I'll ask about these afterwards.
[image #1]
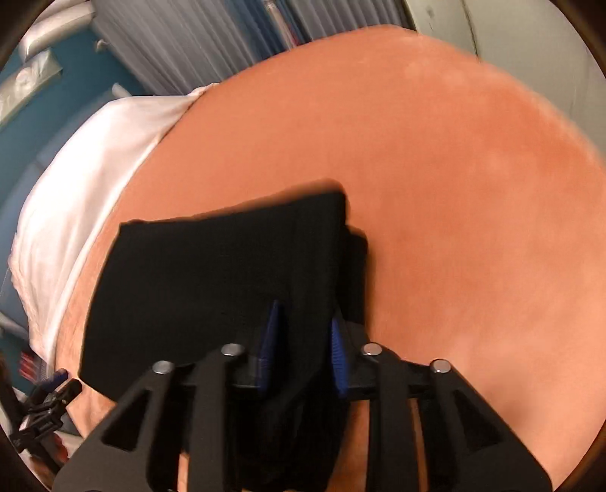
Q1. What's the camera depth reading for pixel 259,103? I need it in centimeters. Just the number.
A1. 50.3

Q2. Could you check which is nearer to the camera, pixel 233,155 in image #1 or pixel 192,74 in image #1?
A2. pixel 233,155 in image #1

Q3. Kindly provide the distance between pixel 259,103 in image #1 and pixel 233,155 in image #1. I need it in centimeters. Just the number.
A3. 25.3

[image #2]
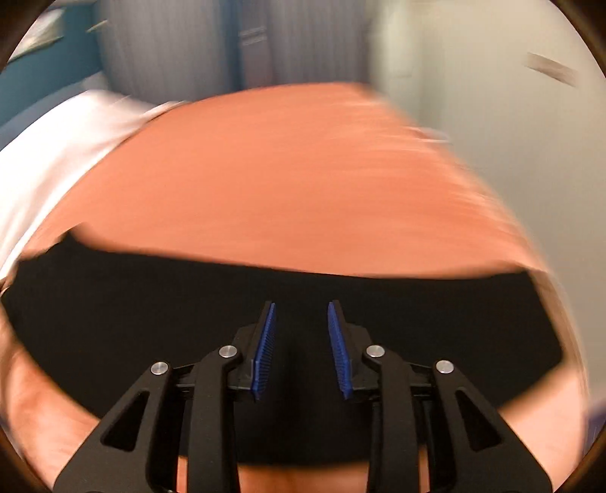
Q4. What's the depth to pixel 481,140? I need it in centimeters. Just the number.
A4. 101.0

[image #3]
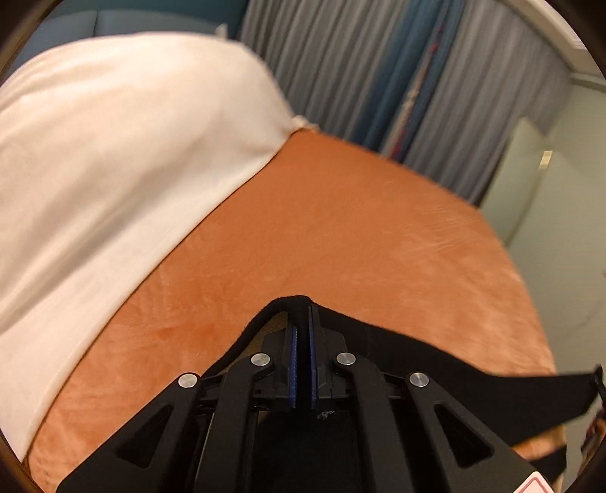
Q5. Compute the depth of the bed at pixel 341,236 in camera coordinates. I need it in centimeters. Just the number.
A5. 54.4

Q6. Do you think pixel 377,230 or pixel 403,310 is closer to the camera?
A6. pixel 403,310

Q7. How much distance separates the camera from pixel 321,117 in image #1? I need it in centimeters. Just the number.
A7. 32.1

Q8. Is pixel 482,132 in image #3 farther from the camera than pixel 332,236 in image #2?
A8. Yes.

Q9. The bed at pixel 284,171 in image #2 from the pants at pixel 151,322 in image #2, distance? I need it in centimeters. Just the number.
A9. 30.7

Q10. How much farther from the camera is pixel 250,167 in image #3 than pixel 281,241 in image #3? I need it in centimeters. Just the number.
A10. 16.9

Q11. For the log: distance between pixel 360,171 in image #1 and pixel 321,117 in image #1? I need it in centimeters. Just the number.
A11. 16.6

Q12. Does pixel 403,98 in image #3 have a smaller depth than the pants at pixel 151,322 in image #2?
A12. No.

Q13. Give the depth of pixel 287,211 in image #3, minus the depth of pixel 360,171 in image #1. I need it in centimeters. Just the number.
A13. 33.5

